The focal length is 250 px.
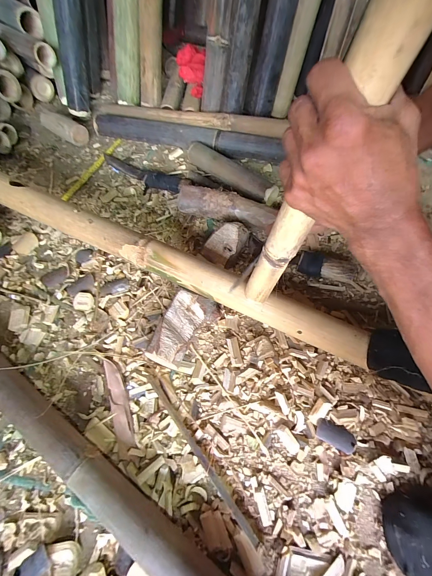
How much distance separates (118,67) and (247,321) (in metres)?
0.818

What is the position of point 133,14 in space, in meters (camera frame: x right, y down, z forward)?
(-0.221, -0.735, 0.677)

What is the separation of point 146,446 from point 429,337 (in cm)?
42.4

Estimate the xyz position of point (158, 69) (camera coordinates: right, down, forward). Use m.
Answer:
(-0.164, -0.620, 0.716)

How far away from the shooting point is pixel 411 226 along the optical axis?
0.631 feet

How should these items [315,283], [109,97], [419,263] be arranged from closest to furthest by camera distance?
[419,263] < [315,283] < [109,97]

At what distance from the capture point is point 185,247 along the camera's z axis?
1.944 feet

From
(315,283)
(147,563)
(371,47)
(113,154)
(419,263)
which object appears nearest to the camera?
(371,47)

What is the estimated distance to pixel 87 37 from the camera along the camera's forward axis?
0.735 meters

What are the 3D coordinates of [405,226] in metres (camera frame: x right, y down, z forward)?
(0.145, -0.047, 0.193)

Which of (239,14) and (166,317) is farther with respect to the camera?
(239,14)

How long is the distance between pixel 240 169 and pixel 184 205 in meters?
0.165

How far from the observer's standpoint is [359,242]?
0.716ft

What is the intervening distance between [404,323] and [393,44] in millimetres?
192

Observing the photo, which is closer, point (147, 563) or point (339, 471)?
point (147, 563)

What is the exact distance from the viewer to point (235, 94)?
0.669 meters

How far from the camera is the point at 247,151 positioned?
674 millimetres

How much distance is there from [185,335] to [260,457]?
0.237 metres

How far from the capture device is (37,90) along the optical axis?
0.808m

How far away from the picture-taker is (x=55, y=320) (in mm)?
527

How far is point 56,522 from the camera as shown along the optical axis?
1.270ft

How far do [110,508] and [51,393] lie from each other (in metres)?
0.227

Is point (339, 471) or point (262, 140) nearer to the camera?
point (339, 471)
